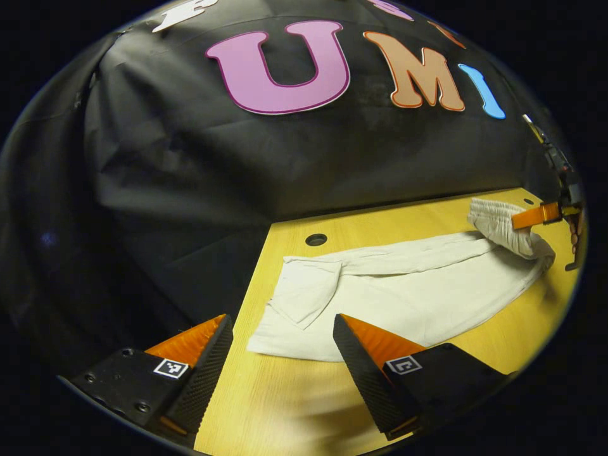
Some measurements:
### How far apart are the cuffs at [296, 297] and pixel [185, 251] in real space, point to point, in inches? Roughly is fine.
15 inches

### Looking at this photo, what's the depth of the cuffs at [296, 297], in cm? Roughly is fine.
32 centimetres

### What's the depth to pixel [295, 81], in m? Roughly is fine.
0.33 metres

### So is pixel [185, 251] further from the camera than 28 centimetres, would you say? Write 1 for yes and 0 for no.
1

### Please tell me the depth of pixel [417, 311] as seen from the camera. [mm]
235 millimetres

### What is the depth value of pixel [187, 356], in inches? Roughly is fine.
3 inches

